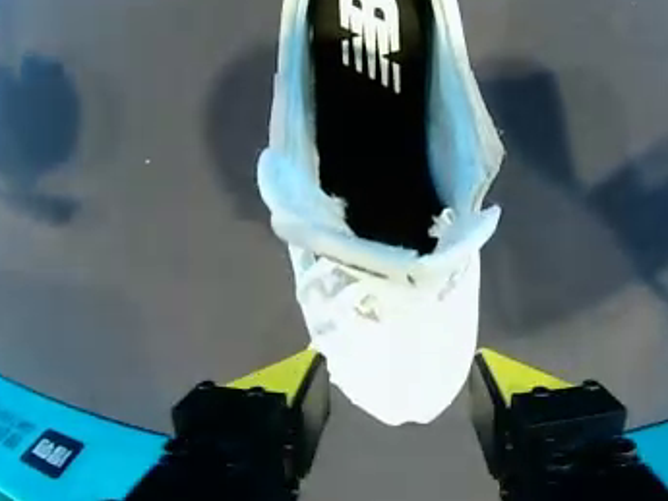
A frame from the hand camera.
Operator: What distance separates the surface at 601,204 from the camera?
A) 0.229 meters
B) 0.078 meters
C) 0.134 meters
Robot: A)
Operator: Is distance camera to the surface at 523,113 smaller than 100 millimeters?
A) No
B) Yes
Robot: A)
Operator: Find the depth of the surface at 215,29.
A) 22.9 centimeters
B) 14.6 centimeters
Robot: A)
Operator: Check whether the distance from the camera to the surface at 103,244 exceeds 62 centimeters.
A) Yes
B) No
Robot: B)
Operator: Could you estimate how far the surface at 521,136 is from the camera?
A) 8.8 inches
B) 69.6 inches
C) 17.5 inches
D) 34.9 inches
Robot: A)
